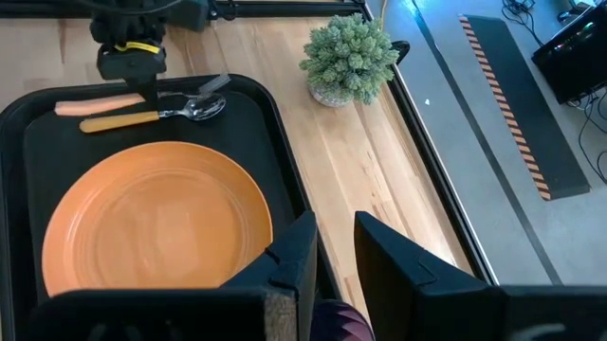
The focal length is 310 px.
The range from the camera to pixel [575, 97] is 222.3 centimeters.
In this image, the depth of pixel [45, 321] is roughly 3.5 centimeters.
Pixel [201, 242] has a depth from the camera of 40.3 centimeters.
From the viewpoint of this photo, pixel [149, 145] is 40.0 centimeters away.
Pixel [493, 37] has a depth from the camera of 233.4 centimeters.
